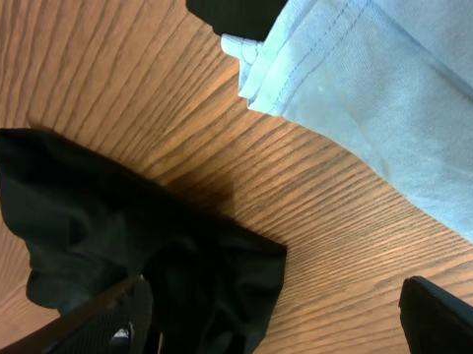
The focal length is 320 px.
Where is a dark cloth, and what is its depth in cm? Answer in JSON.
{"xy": [105, 227], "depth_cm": 22.7}
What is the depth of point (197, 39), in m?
0.165
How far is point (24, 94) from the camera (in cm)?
22.9
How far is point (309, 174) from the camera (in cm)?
18.8
